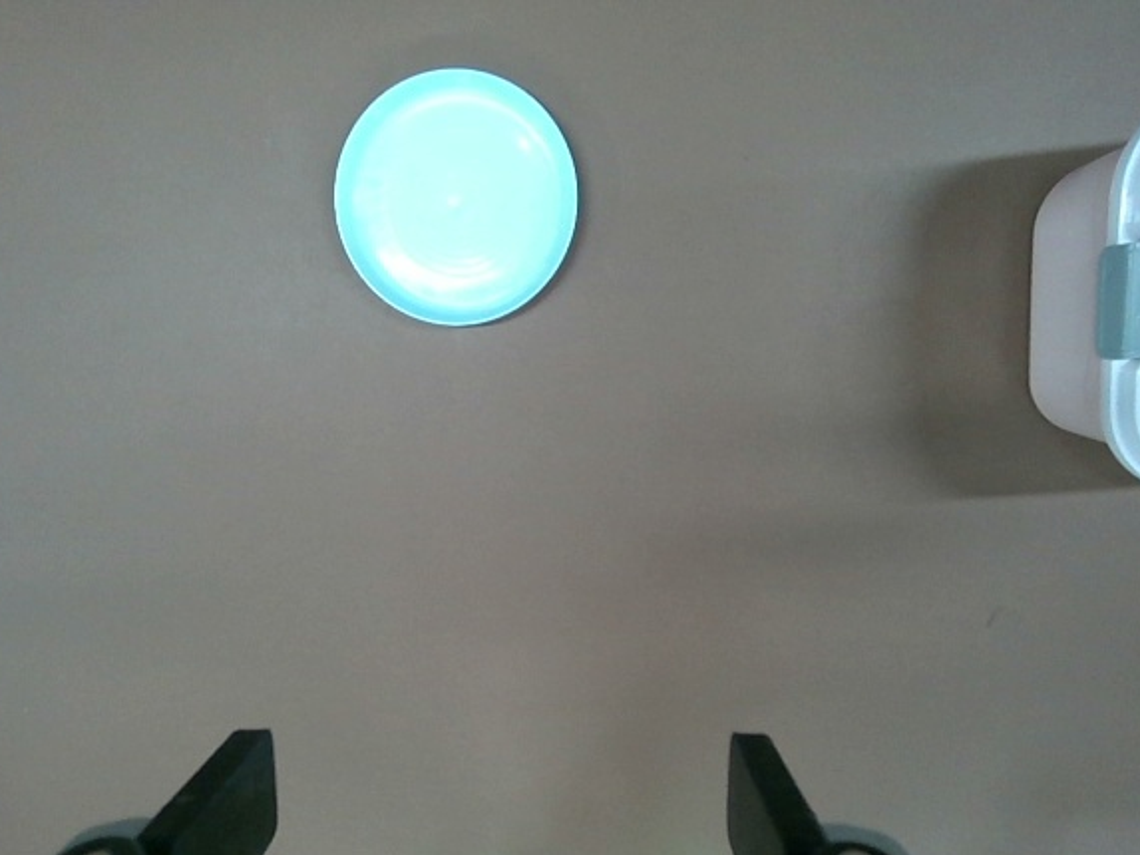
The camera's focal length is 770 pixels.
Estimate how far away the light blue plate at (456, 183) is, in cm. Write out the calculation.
Real size ≈ 18.5 cm
Opposite edges: (455, 70), (455, 325)
Size in pixels = 325 - 70 = 255 px
Distance from the camera = focal length × real size / size in pixels = 770 × 18.5 / 255 = 55.9 cm
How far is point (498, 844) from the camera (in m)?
0.700
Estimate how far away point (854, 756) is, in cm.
66.6
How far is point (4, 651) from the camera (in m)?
0.691
